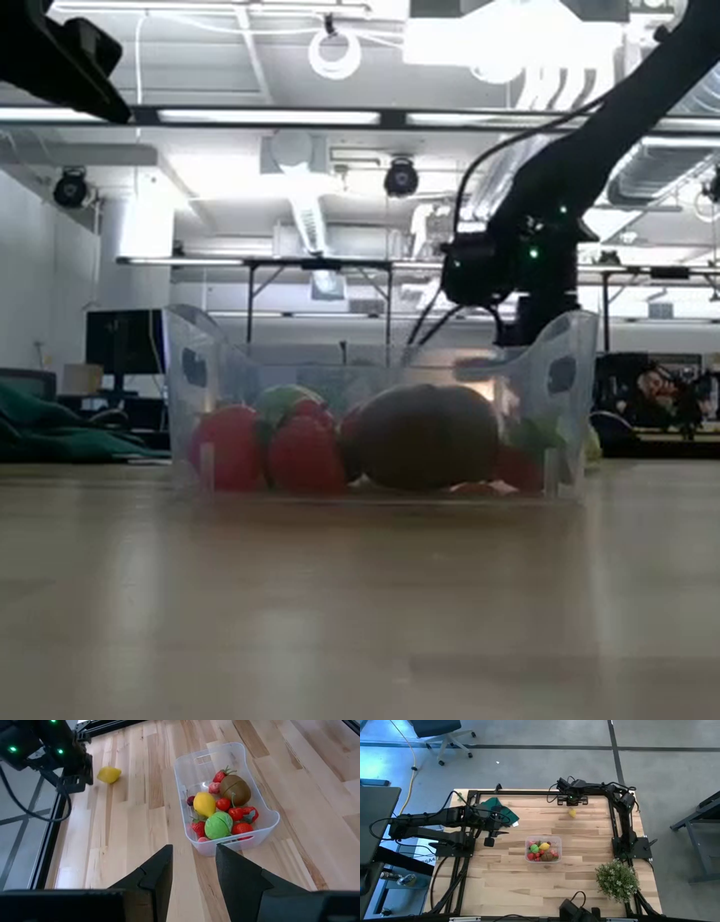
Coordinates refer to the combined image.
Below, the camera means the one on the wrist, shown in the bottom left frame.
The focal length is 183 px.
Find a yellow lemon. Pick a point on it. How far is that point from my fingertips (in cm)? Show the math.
Where the fingertips would meet: pixel (198, 854), depth ≈ 11.0 cm
Yellow lemon: pixel (204, 804), depth ≈ 34.3 cm
Ahead = object depth - fingertip depth = 34.3 - 11.0 = 23.3 cm
Right of the fingertips ≈ 3.4 cm
Down from the fingertips ≈ -5.4 cm
Total distance = √(ahead² + right² + down²) = √(23.3² + 3.4² + (-5.4)²) = 24.2 cm
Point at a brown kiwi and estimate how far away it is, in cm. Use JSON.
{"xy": [234, 788], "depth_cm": 33.1}
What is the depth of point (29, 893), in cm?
3.5
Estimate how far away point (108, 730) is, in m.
0.616
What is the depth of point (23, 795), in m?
1.938
